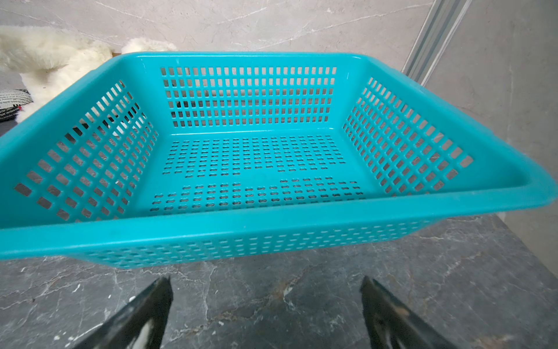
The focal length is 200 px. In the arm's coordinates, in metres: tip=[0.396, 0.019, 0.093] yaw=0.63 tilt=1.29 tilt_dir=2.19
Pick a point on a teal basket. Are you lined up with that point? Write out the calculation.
Teal basket: pixel (271, 224)
Where the gripper would land if it went straight down: (265, 328)
Offset right in the picture ≈ 0.000 m
Offset up in the picture ≈ 0.020 m
Picture right, in the arm's axes = (cos(yaw), sin(yaw)) = (cos(0.63), sin(0.63)) = (0.808, 0.589)
Picture up, in the arm's axes = (-sin(yaw), cos(yaw)) = (-0.589, 0.808)
Move = offset right · picture right + offset up · picture up = 0.000 · (0.808, 0.589) + 0.020 · (-0.589, 0.808) = (-0.012, 0.016) m
New position = tip + move = (0.396, 0.019) + (-0.012, 0.016) = (0.384, 0.035) m
Length of the move = √((-0.012)² + 0.016²) = 0.02000 m
Lined up (within 0.02 m)? 0.02000 ≥ 0.02, so no
